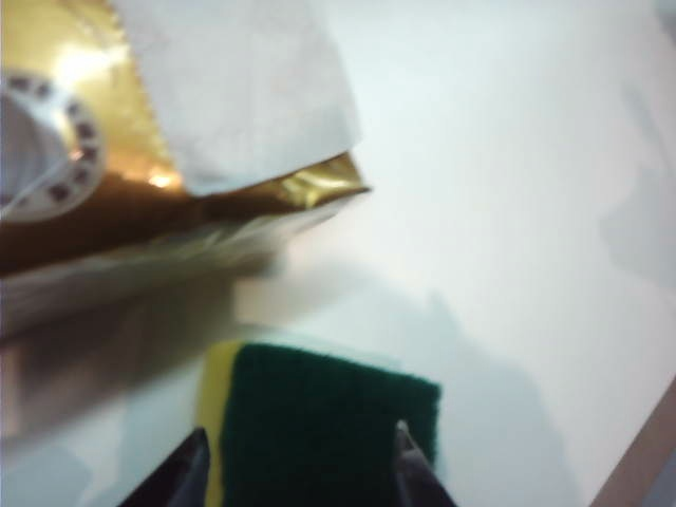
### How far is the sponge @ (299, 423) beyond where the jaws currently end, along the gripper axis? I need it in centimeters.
2.3 cm or so.

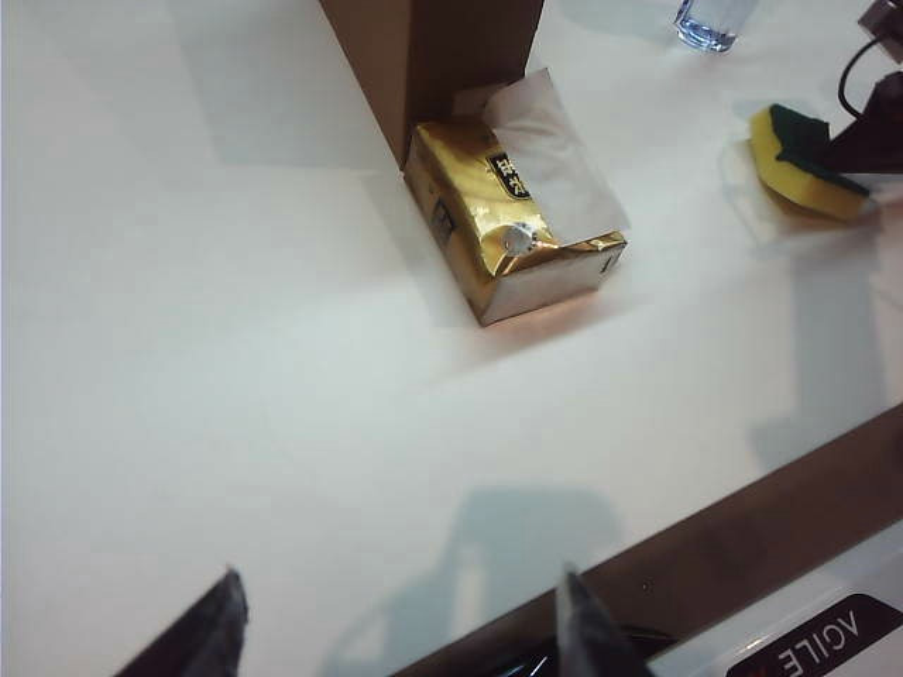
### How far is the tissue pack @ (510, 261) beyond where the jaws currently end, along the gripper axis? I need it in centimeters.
30.2 cm or so.

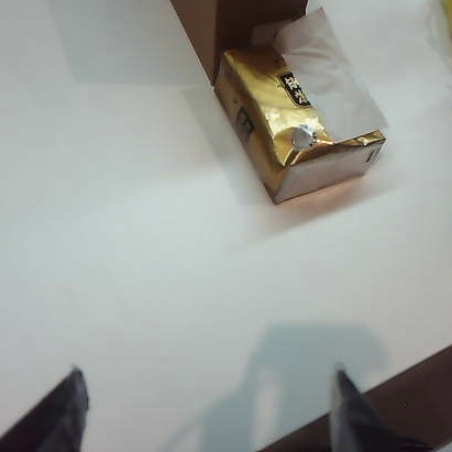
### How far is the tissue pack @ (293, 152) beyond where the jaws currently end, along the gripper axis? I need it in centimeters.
30.0 cm or so.

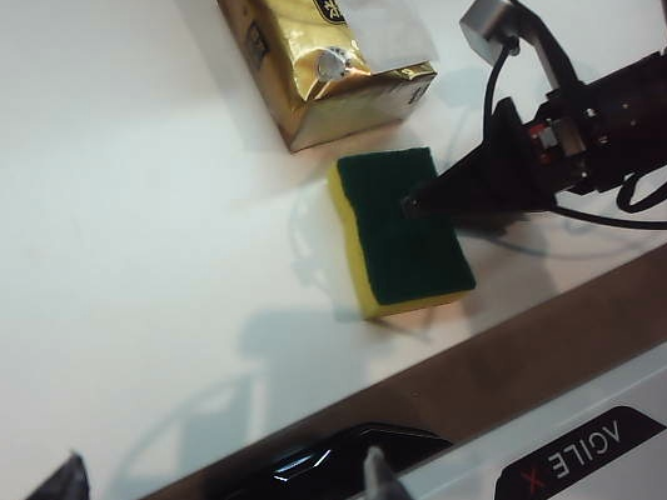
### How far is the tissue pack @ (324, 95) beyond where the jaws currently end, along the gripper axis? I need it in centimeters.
29.1 cm or so.

